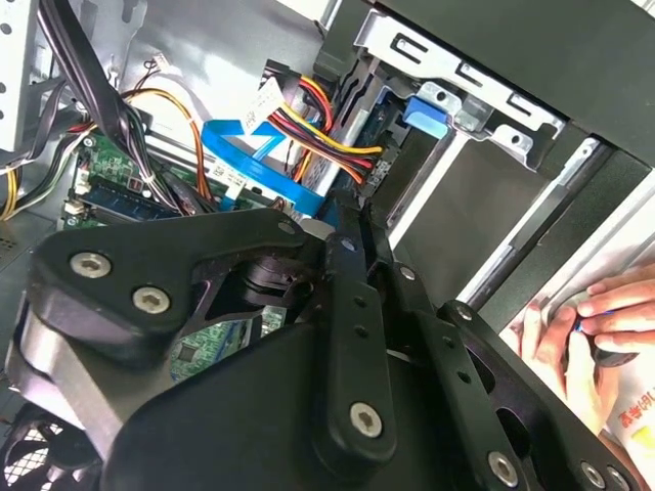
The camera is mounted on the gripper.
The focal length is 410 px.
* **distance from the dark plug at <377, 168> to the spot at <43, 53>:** 24.8 cm.
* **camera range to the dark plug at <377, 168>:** 15.8 cm.
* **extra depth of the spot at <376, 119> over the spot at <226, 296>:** 6.1 cm.
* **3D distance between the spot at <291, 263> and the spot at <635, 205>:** 37.9 cm.
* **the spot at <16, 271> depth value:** 29.6 cm.
